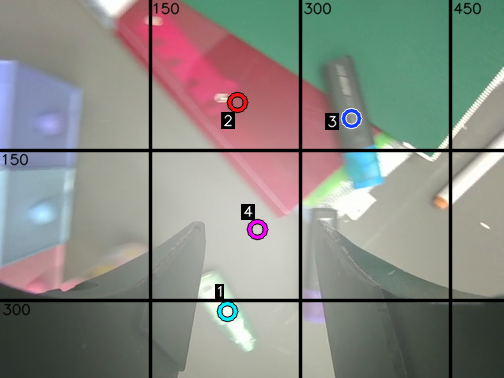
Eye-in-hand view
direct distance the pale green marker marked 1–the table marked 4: 8.0 cm.
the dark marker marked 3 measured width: 2.5 cm.
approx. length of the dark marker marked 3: 10.4 cm.
